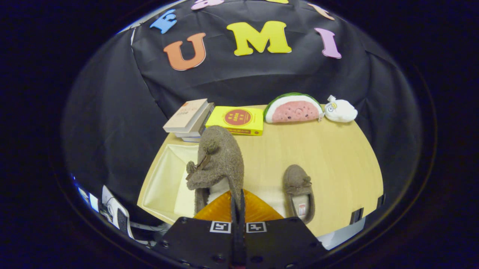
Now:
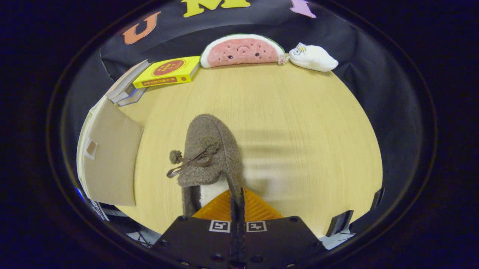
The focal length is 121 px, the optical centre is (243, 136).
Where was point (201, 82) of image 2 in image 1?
[269, 136]
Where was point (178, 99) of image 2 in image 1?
[259, 150]
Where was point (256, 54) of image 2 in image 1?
[306, 115]
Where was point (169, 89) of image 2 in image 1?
[243, 138]
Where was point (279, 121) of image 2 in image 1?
[325, 166]
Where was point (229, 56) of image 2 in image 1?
[289, 117]
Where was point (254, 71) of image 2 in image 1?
[304, 128]
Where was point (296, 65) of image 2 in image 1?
[330, 119]
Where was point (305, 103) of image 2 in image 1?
[336, 152]
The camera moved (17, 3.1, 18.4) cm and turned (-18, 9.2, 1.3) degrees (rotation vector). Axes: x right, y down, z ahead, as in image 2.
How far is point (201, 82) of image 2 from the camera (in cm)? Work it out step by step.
In image 1: (269, 136)
Lens distortion: too large to triangulate
Depth ≈ 32.3 cm
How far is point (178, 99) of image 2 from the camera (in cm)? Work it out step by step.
In image 1: (259, 150)
Lens distortion: too large to triangulate
Depth ≈ 29.0 cm
